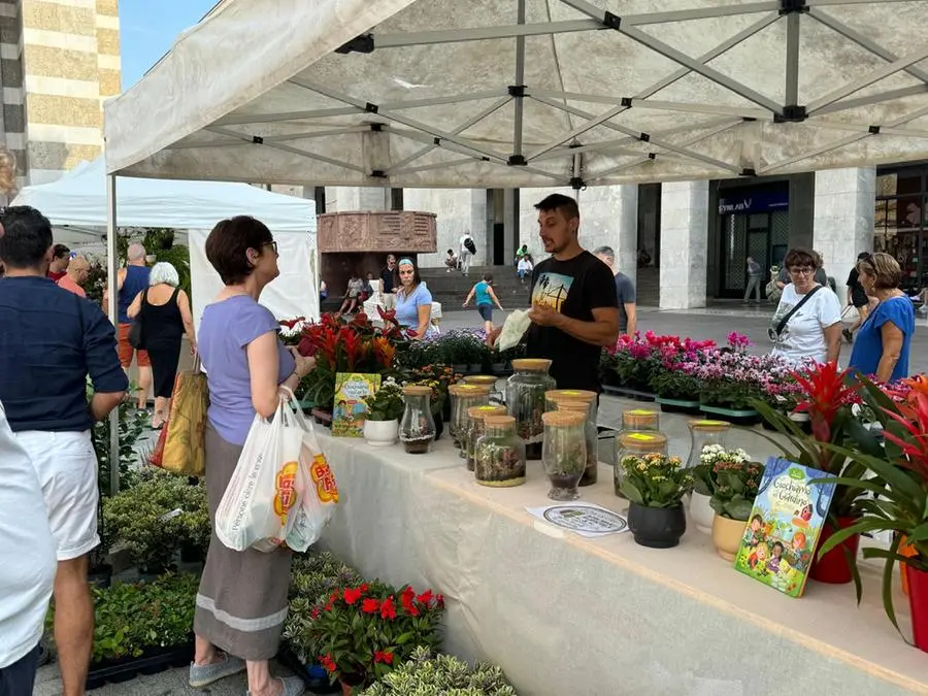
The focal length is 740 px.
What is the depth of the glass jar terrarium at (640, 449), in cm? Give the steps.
Edge pixels: (624, 432), (624, 497)
True size: about 18.2 cm
Size in the image = 497 - 432 = 65 px
Depth = focal length * true size / size in the image = 740 * 18.2 / 65 = 207.2 cm
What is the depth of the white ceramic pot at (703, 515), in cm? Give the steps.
Edge pixels: (705, 494), (699, 530)
True size: about 9.7 cm
Size in the image = sqrt((705 - 699)^2 + (530 - 494)^2) = 36 px
Depth = focal length * true size / size in the image = 740 * 9.7 / 36 = 199.4 cm
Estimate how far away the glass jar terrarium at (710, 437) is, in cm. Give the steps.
Edge pixels: (693, 419), (693, 467)
True size: about 13.3 cm
Size in the image = 467 - 419 = 48 px
Depth = focal length * true size / size in the image = 740 * 13.3 / 48 = 205.0 cm
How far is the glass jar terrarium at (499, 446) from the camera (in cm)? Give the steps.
Edge pixels: (500, 415), (500, 487)
True size: about 23.3 cm
Size in the image = 487 - 415 = 72 px
Depth = focal length * true size / size in the image = 740 * 23.3 / 72 = 239.5 cm
